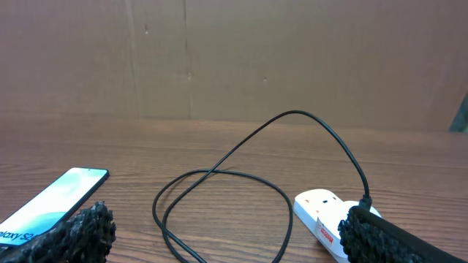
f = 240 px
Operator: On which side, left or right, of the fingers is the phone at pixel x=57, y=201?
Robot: Should be left.
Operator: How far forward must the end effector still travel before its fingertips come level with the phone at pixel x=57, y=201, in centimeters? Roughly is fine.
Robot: Still 20 centimeters.
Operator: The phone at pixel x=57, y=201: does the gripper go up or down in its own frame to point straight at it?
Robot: Shift down.
